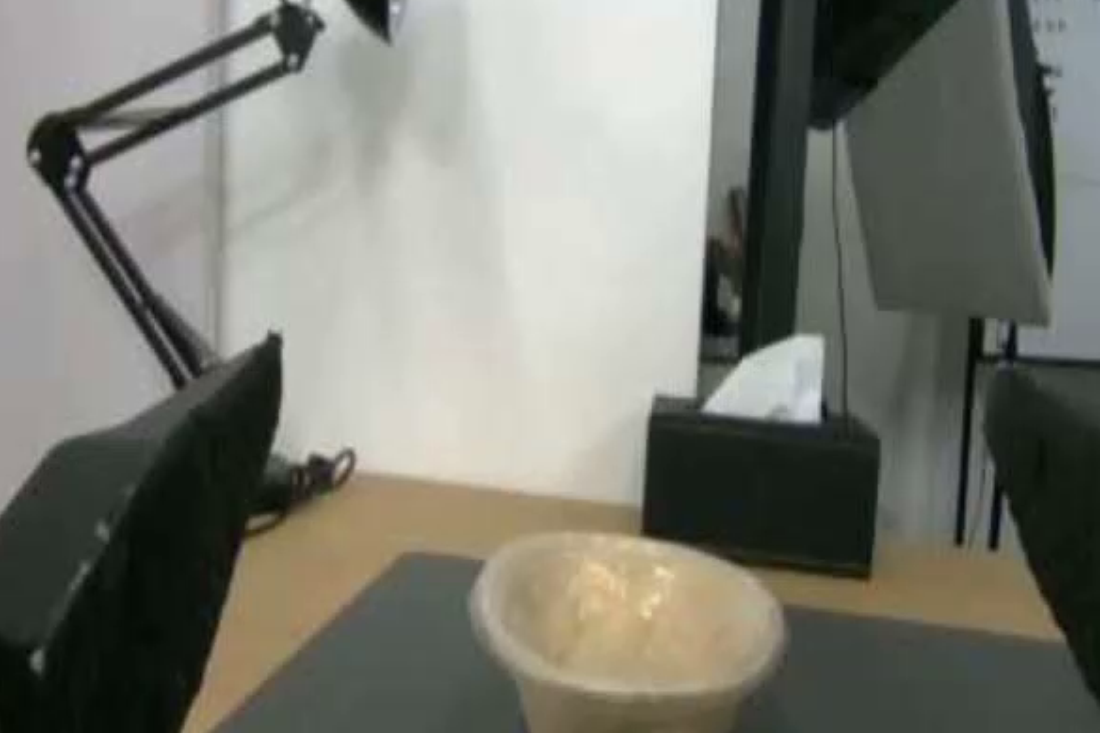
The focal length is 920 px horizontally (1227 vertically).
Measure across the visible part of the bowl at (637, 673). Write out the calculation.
Actual span ≈ 13.7 cm
Edge pixels: (476, 580), (732, 728)
Span in the image = √((732 - 476)² + (728 - 580)²) = 296 px
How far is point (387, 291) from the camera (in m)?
1.004
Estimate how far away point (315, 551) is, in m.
0.759
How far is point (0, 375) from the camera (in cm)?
105.7
